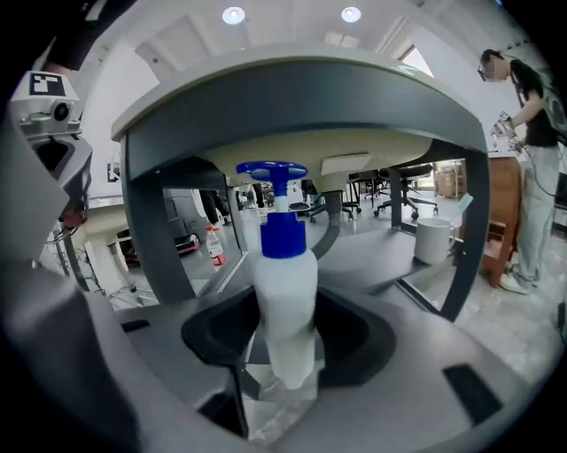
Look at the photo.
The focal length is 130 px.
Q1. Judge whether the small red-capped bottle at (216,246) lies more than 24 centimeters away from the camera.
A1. Yep

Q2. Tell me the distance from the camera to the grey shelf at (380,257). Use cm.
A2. 31.7

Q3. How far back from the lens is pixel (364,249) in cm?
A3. 38.0

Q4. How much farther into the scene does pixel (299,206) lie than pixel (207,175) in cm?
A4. 179.1

